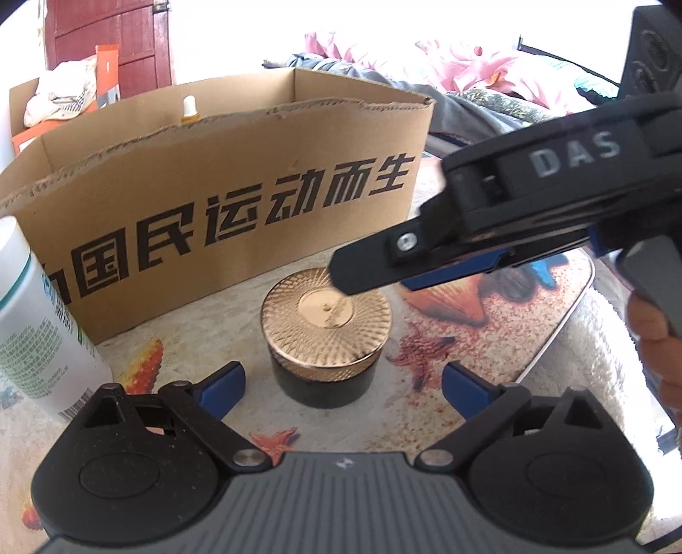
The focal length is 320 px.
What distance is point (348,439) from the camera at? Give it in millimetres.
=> 140 millimetres
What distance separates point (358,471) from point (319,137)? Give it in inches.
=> 6.6 inches
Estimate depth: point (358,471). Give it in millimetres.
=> 57 millimetres
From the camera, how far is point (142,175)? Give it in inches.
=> 4.8 inches
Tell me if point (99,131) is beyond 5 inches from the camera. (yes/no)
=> yes
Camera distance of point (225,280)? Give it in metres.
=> 0.200 metres
